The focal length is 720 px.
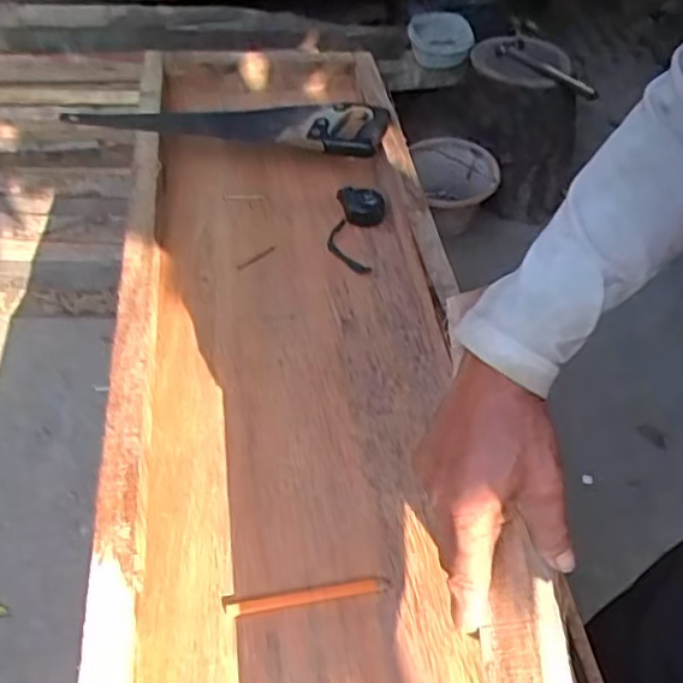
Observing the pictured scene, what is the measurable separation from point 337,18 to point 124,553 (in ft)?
5.957

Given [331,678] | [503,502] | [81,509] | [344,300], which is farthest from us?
[81,509]

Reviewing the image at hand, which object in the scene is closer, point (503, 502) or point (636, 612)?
point (503, 502)

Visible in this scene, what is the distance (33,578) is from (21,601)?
0.043 meters

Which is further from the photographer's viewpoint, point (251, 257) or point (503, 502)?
point (251, 257)

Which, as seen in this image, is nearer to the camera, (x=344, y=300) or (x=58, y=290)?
(x=344, y=300)

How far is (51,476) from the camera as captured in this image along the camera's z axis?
135.4 cm

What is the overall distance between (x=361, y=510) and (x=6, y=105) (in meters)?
1.548

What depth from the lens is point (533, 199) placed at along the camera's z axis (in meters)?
1.953

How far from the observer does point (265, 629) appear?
25.21 inches

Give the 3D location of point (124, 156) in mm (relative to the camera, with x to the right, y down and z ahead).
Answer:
(-534, -454, 1762)

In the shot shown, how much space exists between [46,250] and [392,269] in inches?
38.84

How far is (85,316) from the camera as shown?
5.145ft

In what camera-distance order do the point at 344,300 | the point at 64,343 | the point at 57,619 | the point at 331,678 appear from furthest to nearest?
the point at 64,343, the point at 57,619, the point at 344,300, the point at 331,678

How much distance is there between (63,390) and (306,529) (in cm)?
100.0

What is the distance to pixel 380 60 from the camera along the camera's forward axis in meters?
2.027

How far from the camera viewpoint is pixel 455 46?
1995mm

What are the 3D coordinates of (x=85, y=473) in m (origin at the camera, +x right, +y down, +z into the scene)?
(-0.488, 0.251, 1.367)

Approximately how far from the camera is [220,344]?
0.880 meters

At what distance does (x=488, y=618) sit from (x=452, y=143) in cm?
157.5

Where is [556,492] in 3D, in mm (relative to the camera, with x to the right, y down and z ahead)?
(124, 87, 413)

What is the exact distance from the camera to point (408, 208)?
40.13 inches

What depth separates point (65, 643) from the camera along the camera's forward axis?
112.3 cm
